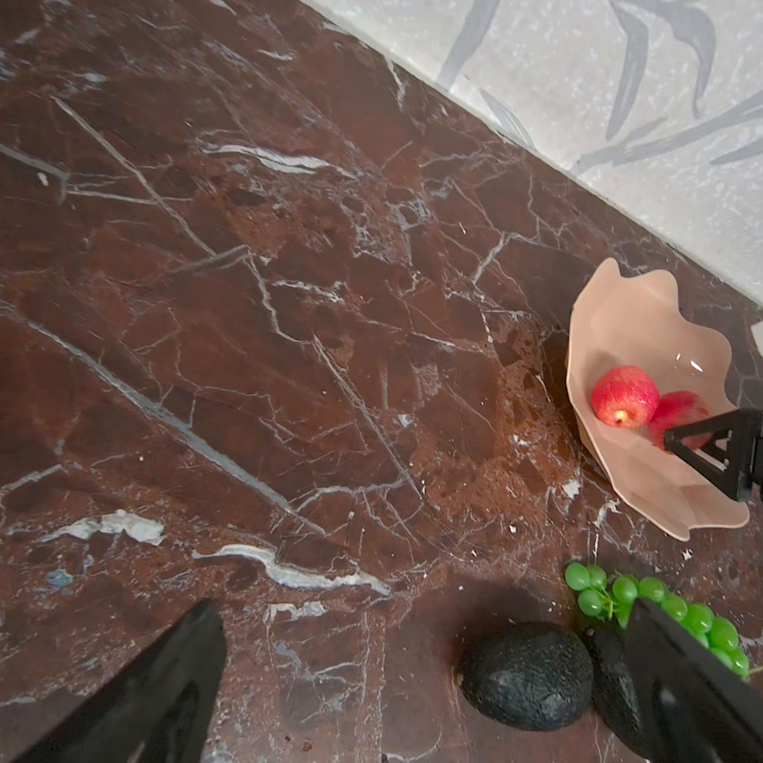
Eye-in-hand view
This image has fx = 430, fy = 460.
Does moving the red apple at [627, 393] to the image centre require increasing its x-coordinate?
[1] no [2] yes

1

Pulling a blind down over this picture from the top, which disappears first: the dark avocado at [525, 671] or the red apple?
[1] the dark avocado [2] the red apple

2

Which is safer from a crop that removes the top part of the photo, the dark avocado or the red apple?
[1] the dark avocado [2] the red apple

1

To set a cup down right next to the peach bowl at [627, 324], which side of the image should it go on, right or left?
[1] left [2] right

2

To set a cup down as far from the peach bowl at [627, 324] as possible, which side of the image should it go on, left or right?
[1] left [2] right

1

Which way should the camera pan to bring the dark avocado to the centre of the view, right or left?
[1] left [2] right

2

